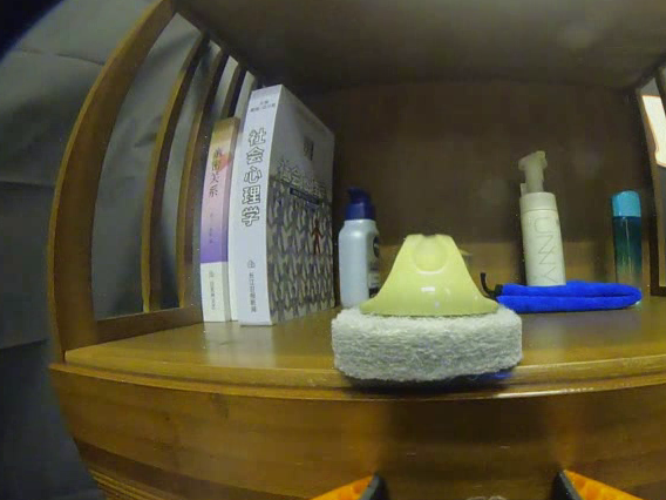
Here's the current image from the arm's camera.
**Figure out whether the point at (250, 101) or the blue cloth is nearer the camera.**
blue cloth

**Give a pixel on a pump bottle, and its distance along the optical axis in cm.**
(541, 224), 36 centimeters

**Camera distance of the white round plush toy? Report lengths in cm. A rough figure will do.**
Not in view

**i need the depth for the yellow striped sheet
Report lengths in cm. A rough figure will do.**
Not in this picture

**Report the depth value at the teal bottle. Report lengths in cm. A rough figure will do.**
32

